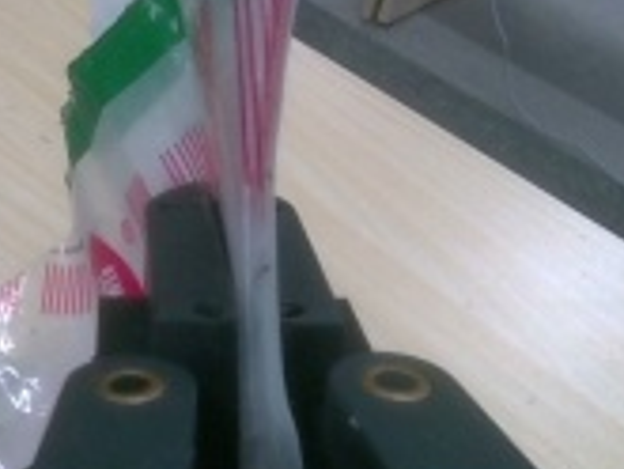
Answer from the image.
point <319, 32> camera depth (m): 1.849
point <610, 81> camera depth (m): 1.978
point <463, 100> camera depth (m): 1.796
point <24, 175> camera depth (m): 0.407
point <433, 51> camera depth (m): 1.902
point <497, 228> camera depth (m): 0.475
